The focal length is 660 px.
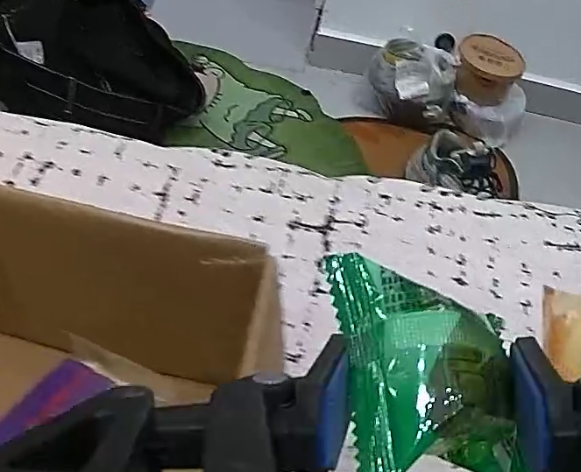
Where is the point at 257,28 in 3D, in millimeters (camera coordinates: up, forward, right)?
(470, 1449, -88)

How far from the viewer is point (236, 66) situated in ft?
4.346

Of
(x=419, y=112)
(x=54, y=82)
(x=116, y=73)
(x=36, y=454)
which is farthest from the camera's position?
(x=419, y=112)

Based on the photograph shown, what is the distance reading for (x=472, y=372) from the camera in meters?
0.131

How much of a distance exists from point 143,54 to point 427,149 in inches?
19.97

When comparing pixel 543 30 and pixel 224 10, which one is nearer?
pixel 543 30

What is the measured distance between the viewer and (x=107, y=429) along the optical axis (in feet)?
0.299

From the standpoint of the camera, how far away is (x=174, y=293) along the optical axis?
0.263m

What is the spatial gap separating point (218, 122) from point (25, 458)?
44.82 inches

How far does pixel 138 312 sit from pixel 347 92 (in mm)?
1105

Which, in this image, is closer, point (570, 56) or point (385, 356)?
point (385, 356)

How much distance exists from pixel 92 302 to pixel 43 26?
80.9 cm

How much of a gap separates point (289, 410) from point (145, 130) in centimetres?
97.7

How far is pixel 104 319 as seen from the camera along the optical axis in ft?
0.925

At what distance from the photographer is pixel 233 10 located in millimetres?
1495

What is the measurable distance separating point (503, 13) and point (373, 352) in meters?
1.266

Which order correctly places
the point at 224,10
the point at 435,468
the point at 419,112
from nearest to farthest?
1. the point at 435,468
2. the point at 419,112
3. the point at 224,10

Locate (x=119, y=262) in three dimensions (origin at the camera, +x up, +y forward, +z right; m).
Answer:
(-0.011, 0.259, -0.070)

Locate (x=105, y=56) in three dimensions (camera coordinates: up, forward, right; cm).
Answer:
(28.0, 100.0, -30.8)

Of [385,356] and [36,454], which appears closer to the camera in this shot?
[36,454]

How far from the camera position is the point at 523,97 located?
4.058 feet

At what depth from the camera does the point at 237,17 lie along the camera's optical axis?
4.841ft

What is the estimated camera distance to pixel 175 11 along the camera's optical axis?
1.464 m
